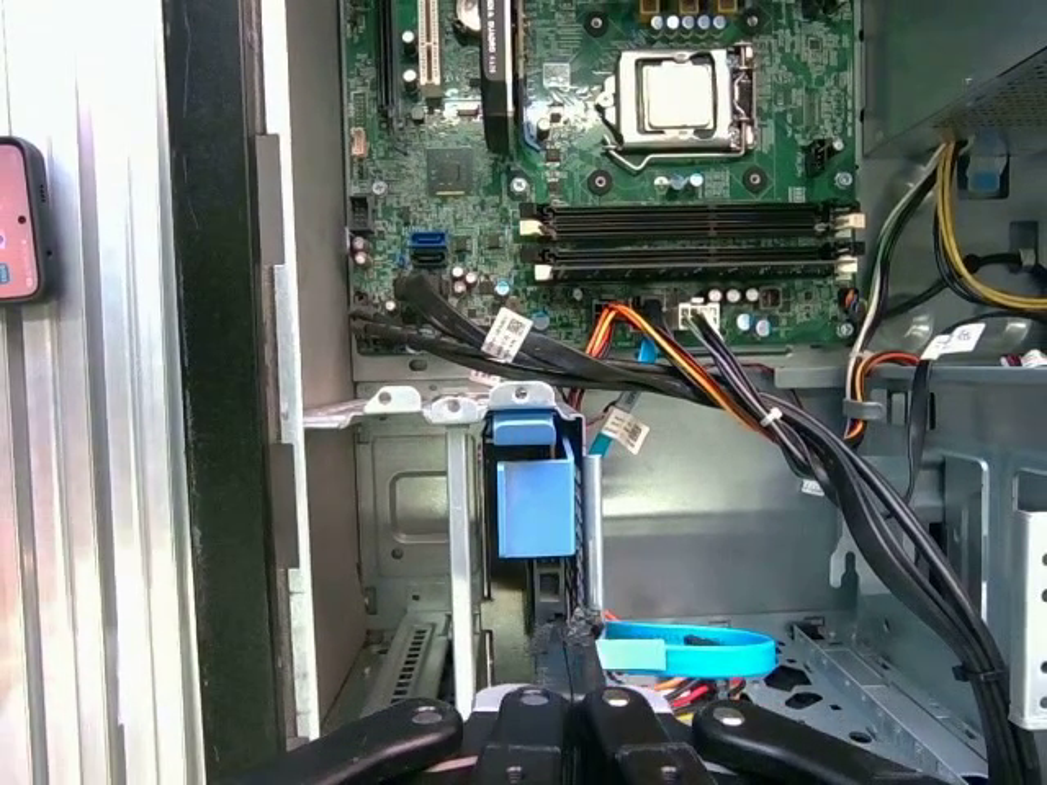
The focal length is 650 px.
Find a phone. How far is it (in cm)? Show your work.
Location: (26, 252)
Opposite edges: (26, 143), (26, 301)
Span in pixels = 301 − 143 = 158 px
True span ≈ 7.6 cm
Depth = focal length × true span / span in pixels = 650 × 7.6 / 158 = 31.3 cm
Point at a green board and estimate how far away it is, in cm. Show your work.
Location: (431, 154)
Opposite edges: (350, 172), (854, 172)
Span in pixels = 854 − 350 = 504 px
True span ≈ 24.4 cm
Depth = focal length × true span / span in pixels = 650 × 24.4 / 504 = 31.5 cm
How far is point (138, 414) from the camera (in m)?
0.329
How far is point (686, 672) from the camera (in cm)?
17.2
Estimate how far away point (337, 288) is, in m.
0.288
